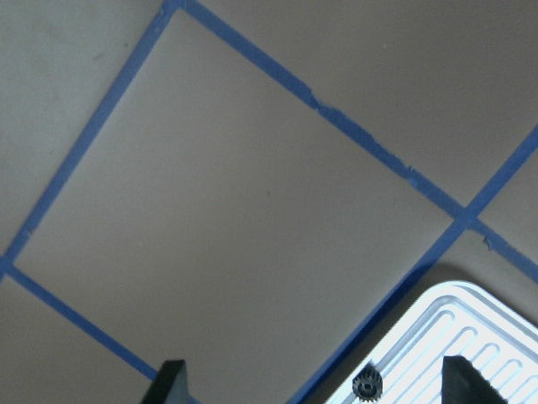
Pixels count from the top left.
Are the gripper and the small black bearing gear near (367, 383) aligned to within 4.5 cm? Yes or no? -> no
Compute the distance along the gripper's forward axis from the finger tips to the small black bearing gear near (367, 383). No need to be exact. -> 13 cm
